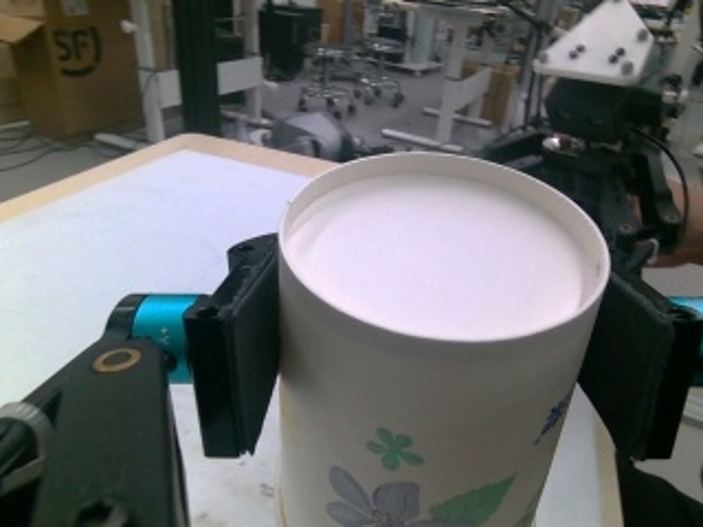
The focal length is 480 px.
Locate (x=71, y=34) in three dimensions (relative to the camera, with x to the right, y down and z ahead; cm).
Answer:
(-124.3, -102.2, 217.8)

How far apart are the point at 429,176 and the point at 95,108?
2714 mm

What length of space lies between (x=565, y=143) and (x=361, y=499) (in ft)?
0.80

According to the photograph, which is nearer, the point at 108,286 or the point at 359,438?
the point at 359,438

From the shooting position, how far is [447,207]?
9.2 cm

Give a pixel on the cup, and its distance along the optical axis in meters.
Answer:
(440,319), 0.069 meters

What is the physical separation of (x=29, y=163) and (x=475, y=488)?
252.4 centimetres

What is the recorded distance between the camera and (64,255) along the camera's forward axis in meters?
0.40

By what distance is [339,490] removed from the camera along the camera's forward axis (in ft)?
0.27

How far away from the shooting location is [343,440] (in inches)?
2.99

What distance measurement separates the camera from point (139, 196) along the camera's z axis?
50.3cm

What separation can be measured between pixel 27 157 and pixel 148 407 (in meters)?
2.59

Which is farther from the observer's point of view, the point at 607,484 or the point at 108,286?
the point at 108,286

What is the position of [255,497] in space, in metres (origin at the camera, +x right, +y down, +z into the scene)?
(-0.047, 0.115, 0.236)

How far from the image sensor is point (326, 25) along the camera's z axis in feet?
13.59

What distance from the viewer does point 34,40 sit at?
7.024 feet

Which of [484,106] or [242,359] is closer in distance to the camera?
[242,359]

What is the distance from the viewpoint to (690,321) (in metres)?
0.07
